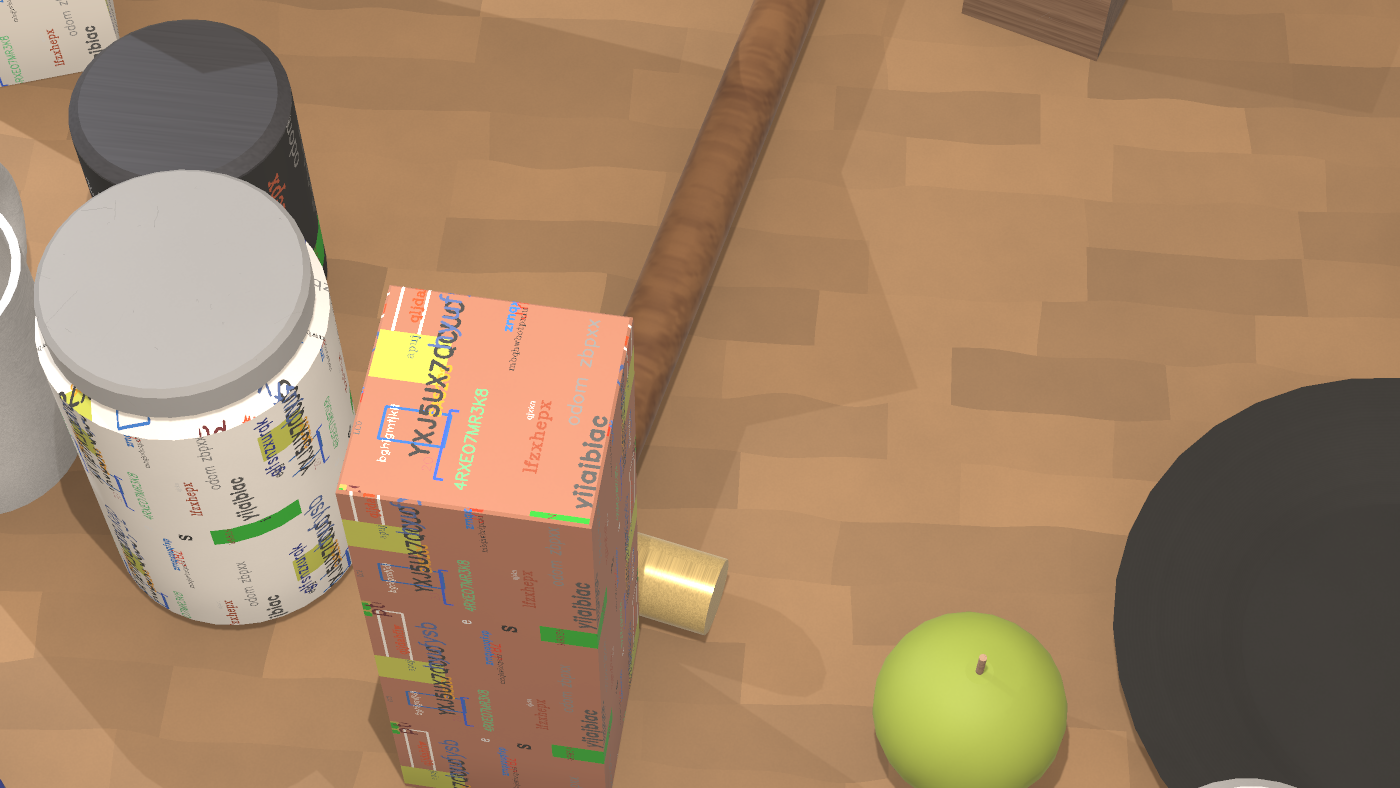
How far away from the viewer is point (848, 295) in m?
0.90

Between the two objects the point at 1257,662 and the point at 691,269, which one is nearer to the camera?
the point at 1257,662

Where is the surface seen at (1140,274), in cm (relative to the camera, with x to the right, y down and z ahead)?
(16.5, -4.5, 91.0)

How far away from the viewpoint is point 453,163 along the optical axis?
932 millimetres

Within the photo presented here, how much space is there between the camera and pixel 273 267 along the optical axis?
725 mm

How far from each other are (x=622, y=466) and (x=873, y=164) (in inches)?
11.25

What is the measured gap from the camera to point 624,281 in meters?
0.91

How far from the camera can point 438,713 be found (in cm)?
74.4

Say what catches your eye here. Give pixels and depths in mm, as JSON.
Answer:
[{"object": "jar", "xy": [201, 391], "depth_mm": 704}]

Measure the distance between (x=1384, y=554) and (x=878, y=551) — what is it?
176mm

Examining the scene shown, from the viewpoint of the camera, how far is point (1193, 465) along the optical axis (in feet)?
2.79

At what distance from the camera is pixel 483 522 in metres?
0.63

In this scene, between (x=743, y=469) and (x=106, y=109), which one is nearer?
(x=106, y=109)

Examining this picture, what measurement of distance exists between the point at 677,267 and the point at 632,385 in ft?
0.66

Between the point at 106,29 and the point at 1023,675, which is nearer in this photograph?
the point at 1023,675

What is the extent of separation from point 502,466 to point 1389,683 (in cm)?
34.9

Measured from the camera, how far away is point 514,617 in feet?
2.22

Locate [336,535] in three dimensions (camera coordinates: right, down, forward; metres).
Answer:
(-0.121, 0.047, 0.812)
